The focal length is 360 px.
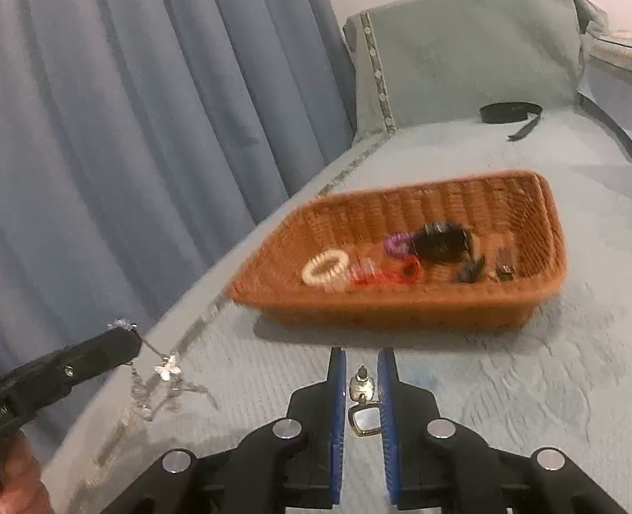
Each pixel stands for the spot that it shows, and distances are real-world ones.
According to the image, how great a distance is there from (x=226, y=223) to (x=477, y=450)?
2.475 feet

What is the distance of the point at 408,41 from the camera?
97.9cm

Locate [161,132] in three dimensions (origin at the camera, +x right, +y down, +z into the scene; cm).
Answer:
(-32.6, -25.7, 65.9)

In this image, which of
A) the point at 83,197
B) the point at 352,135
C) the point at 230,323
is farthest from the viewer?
the point at 352,135

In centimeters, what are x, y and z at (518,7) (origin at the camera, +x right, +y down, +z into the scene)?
(57.8, -77.7, 75.5)

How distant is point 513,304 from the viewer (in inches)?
7.43

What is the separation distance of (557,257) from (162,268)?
62.0cm

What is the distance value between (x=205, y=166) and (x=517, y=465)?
750 mm

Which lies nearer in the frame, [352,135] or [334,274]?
[334,274]

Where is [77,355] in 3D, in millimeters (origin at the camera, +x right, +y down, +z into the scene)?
(-125, 48, 149)

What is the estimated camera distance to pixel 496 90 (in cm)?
89.2

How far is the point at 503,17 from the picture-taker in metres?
0.79

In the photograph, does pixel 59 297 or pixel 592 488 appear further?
pixel 59 297

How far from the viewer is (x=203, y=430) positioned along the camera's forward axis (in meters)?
0.27

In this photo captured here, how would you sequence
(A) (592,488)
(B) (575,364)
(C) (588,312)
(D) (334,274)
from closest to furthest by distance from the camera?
(A) (592,488) → (B) (575,364) → (C) (588,312) → (D) (334,274)

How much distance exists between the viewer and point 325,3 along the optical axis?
1114 mm

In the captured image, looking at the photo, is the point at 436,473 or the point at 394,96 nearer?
the point at 436,473

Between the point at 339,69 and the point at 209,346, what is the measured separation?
114.0 centimetres

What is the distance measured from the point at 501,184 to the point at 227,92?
661mm

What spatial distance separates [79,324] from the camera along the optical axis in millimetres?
493

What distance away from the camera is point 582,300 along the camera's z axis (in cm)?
22.9

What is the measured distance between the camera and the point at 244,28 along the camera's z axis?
763 millimetres

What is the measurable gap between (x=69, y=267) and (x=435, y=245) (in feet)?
1.77
